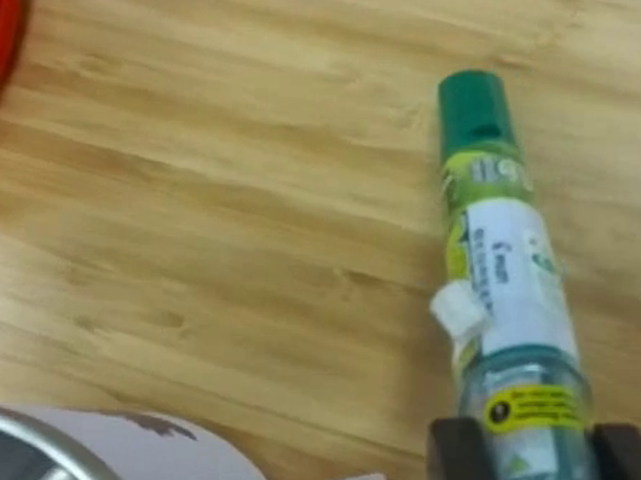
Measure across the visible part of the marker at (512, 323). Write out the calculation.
Real span ≈ 2.1 cm
Opposite edges: (451, 340), (569, 309)
Apparent span = √((569 - 451)² + (340 - 309)²) = 122 px
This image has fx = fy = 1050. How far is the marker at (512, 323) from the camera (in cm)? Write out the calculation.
Distance from the camera = focal length · real span / apparent span = 1050 · 2.1 / 122 = 18.1 cm
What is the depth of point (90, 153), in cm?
27.8
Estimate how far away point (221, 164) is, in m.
0.27
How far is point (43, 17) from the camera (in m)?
0.28
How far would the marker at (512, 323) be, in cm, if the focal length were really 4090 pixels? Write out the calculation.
Distance from the camera = focal length · real span / apparent span = 4090 · 2.1 / 122 = 70.4 cm
